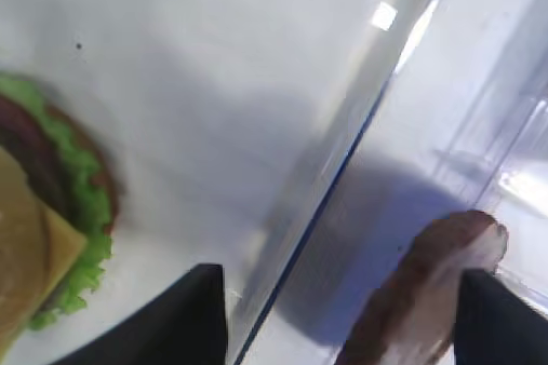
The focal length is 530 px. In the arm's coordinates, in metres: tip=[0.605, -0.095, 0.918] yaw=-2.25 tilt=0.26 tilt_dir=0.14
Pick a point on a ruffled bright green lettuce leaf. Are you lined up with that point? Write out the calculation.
Ruffled bright green lettuce leaf: pixel (80, 164)
Where the gripper would land: (394, 195)
Offset right in the image ≈ -0.122 m
Offset up in the image ≈ 0.014 m
Image right, in the arm's axes = (cos(yaw), sin(yaw)) = (cos(-2.25), sin(-2.25)) = (-0.628, -0.778)
Image up, in the arm's axes = (-sin(yaw), cos(yaw)) = (0.778, -0.628)
Move = offset right · image right + offset up · image up = -0.122 · (-0.628, -0.778) + 0.014 · (0.778, -0.628) = (0.088, 0.086) m
Goal = tip + move = (0.605, -0.095) + (0.088, 0.086) = (0.693, -0.009) m
Length of the move = √(0.088² + 0.086²) = 0.123 m
Lined up (within 0.02 m)? 0.123 ≥ 0.02, so no
